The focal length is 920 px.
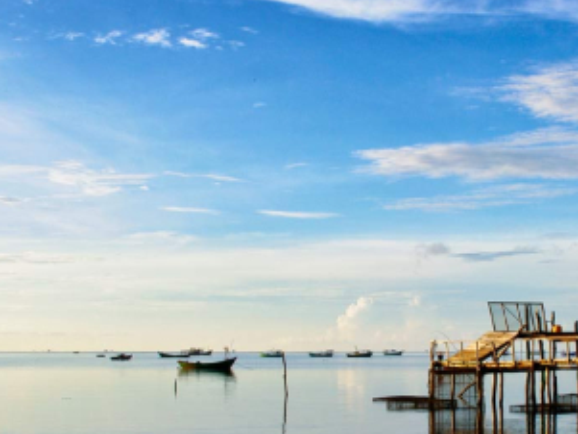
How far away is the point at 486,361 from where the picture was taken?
51188 millimetres

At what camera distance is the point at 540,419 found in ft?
168

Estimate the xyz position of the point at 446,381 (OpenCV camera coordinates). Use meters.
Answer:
(10.03, 10.51, 57.55)

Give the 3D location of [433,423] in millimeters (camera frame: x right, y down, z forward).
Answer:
(7883, 11346, 49402)

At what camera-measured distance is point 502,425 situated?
48.2 m

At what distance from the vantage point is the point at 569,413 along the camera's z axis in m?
55.0

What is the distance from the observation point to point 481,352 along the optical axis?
167 feet

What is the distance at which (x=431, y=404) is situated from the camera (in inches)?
2079

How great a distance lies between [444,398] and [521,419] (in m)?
6.12

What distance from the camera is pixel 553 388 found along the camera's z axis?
52.4m

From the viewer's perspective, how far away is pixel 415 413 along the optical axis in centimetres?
5721

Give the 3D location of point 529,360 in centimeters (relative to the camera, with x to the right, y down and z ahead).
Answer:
(1306, 781, 4883)

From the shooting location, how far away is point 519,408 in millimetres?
58346
